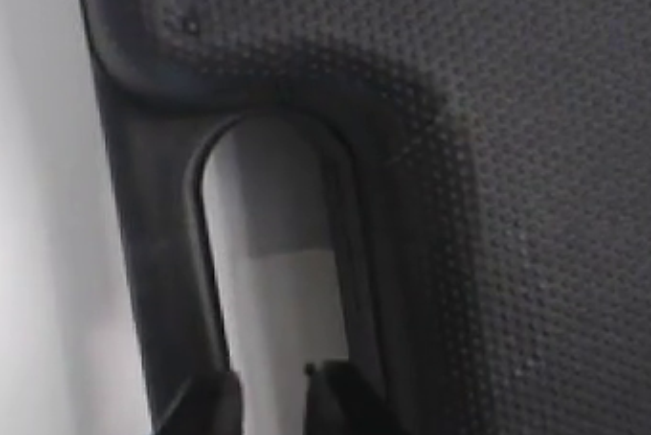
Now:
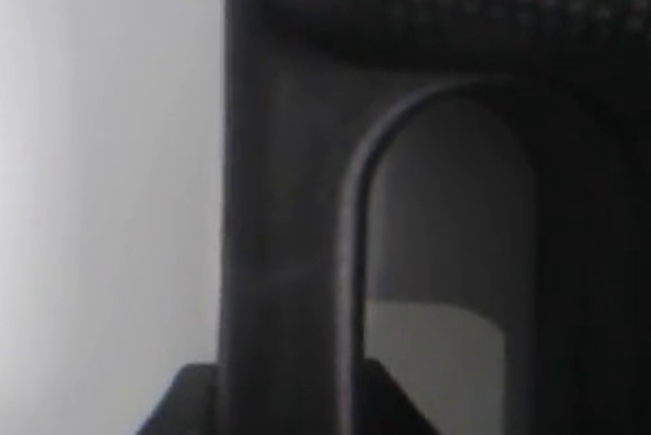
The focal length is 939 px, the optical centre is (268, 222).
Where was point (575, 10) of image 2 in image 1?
moved
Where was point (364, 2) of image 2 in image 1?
moved
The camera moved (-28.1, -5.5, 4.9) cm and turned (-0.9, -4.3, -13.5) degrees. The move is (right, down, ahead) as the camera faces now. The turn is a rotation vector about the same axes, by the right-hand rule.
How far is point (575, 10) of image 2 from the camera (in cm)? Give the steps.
In image 1: it moved, so can't triangulate
Depth ≈ 8.2 cm
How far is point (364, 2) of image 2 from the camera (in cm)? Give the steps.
In image 1: it moved, so can't triangulate
Depth ≈ 8.3 cm
